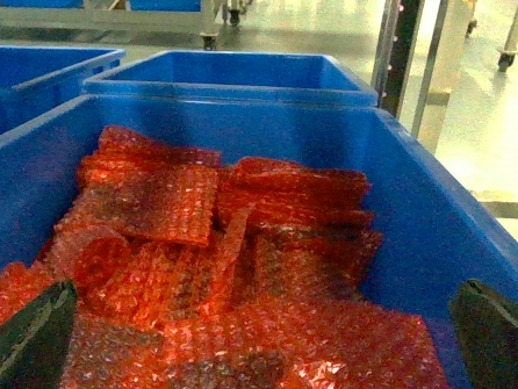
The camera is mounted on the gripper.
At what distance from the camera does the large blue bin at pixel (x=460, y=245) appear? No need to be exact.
27cm
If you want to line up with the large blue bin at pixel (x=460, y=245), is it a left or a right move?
Right
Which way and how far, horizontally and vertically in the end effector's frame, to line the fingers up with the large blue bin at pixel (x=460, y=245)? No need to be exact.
Right by 13cm; down by 10cm
